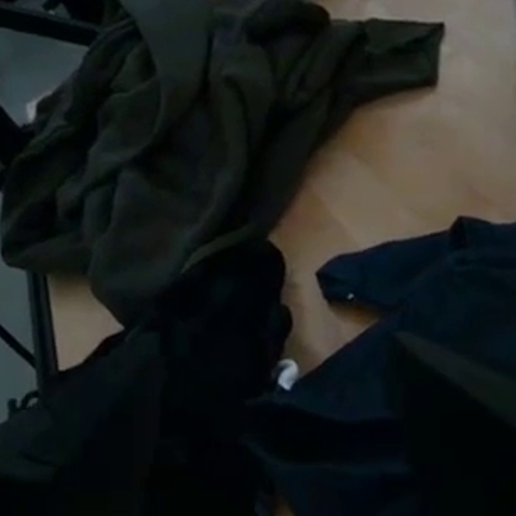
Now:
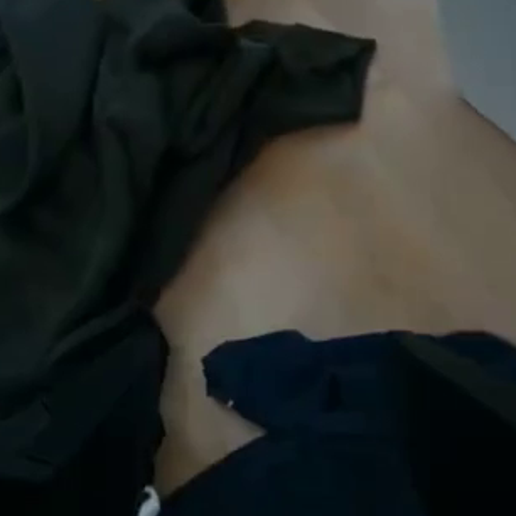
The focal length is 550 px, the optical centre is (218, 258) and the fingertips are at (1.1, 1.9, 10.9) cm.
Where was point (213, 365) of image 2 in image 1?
[327, 275]
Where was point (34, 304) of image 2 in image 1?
[163, 231]
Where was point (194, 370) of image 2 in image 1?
[309, 283]
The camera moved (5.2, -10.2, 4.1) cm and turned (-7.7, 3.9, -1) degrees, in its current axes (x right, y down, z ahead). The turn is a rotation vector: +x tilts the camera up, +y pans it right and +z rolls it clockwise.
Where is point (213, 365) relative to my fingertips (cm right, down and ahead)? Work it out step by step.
Same point in image 1: (327, 275)
Lens distortion: small
Corrected for the turn = (327, 275) rotated by (7.7, -3.9, 1) degrees = (289, 203)
Shift in y = 203 - 365 = -162 px
Pixels from centre = 203 - 258 = -55 px
Depth = (focal length · move down - pixels from centre · move ahead) / shift = (550 · (-10.2) - (-55) · 4.1) / (-162) = (-5610 - (-225.5)) / (-162) = -5384.5 / (-162) = 33.2 cm
Right of the camera = (x - centre x) · depth / focal length = (213 - 218) · 33.2 / 550 = -0.3 cm
Down from the camera = (y - centre y) · depth / focal length = (365 - 258) · 33.2 / 550 = 6.5 cm
From the fingertips = (right, down, depth) - fingertips = (-0.3, 6.5, 33.2) - (1.1, 1.9, 10.9) = (-1.4, 4.6, 22.3) cm
Between the fingers? no
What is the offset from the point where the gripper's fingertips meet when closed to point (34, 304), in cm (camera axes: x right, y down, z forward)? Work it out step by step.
Same point in image 1: (163, 231)
Lens distortion: small
Corrected for the turn = (163, 231) rotated by (7.7, -3.9, 1) degrees = (125, 154)
Shift in y = 154 - 304 = -150 px
Pixels from centre = 154 - 258 = -104 px
Depth = (focal length · move down - pixels from centre · move ahead) / shift = (550 · (-10.2) - (-104) · 4.1) / (-150) = (-5610 - (-426.4)) / (-150) = -5183.6 / (-150) = 34.6 cm
Right of the camera = (x - centre x) · depth / focal length = (34 - 218) · 34.6 / 550 = -11.6 cm
Down from the camera = (y - centre y) · depth / focal length = (304 - 258) · 34.6 / 550 = 2.9 cm
From the fingertips = (right, down, depth) - fingertips = (-11.6, 2.9, 34.6) - (1.1, 1.9, 10.9) = (-12.7, 1.0, 23.7) cm
Between the fingers? no
